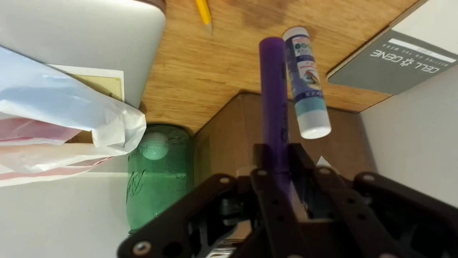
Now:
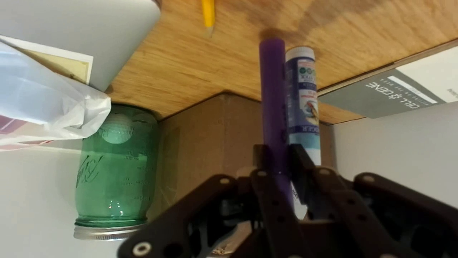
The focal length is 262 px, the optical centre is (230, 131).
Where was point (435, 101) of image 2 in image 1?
[453, 60]
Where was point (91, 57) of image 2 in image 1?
[122, 72]
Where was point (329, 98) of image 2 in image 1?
[340, 78]
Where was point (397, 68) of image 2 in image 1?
[393, 28]
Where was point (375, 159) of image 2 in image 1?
[410, 135]
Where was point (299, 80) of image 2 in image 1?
[296, 55]
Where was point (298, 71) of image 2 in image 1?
[294, 47]
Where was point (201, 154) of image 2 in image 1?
[229, 152]
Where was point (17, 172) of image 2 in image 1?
[78, 197]
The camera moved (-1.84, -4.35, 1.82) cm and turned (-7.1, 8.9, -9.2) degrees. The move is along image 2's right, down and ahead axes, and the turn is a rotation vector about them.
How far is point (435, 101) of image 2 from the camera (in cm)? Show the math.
In image 1: (453, 60)
Lens distortion: small
With the camera's turn undone = (453, 60) rotated by (7.1, -8.9, 9.2) degrees = (406, 65)
Shift in y = 65 - 101 = -36 px
Pixels from centre = 65 - 131 = -66 px
Depth = (focal length · move down - pixels from centre · move ahead) / shift = (262 · (-4.35) - (-66) · 1.82) / (-36) = (-1139.7 - (-120.12)) / (-36) = -1019.58 / (-36) = 28.3 cm
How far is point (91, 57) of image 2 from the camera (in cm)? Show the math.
In image 1: (122, 72)
Lens distortion: small
With the camera's turn undone = (122, 72) rotated by (7.1, -8.9, 9.2) degrees = (80, 8)
Shift in y = 8 - 57 = -49 px
Pixels from centre = 8 - 131 = -123 px
Depth = (focal length · move down - pixels from centre · move ahead) / shift = (262 · (-4.35) - (-123) · 1.82) / (-49) = (-1139.7 - (-223.86)) / (-49) = -915.84 / (-49) = 18.7 cm
